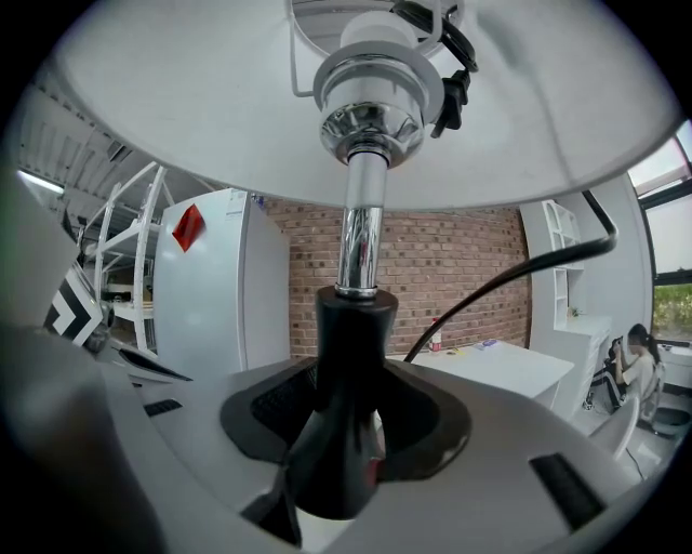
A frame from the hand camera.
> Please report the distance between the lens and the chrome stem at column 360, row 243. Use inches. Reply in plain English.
Somewhere near 3.0 in.
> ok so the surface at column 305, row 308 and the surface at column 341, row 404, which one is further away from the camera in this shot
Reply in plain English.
It would be the surface at column 305, row 308.
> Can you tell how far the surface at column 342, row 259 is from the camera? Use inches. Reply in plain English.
Around 3.1 in.
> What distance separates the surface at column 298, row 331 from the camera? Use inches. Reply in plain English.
The camera is 41.3 in from the surface at column 298, row 331.
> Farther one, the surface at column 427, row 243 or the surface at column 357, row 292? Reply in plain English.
The surface at column 427, row 243 sits farther back.
